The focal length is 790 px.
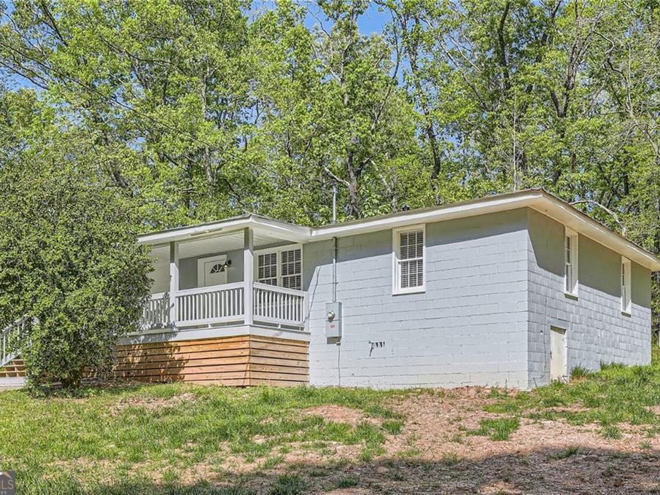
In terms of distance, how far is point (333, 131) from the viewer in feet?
94.5

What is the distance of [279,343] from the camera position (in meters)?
16.6

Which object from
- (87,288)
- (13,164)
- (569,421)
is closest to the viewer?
(569,421)

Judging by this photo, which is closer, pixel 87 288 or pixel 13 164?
pixel 87 288

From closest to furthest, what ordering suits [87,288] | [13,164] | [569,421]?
[569,421], [87,288], [13,164]

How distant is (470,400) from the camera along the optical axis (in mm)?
13363

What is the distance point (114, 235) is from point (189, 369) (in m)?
3.27

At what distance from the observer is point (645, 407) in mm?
11934

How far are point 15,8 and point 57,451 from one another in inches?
974

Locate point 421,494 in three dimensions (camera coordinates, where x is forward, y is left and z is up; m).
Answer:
(8.02, -0.92, -2.49)

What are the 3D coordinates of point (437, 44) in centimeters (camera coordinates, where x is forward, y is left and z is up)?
(3043, -413, 776)

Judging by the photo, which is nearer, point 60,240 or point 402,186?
point 60,240

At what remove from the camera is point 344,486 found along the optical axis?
844 cm

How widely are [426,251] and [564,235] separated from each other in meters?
2.86

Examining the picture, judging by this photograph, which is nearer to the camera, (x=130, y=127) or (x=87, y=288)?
(x=87, y=288)

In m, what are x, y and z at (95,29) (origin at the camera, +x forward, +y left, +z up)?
(29.62, 8.81, 8.18)

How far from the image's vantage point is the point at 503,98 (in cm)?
2952

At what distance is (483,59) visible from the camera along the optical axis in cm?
3045

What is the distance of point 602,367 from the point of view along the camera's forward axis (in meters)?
17.0

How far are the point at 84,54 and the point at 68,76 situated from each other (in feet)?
6.30

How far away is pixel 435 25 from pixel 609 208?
10.1 meters

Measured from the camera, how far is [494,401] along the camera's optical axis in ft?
43.2

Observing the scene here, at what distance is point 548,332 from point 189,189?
54.9 ft
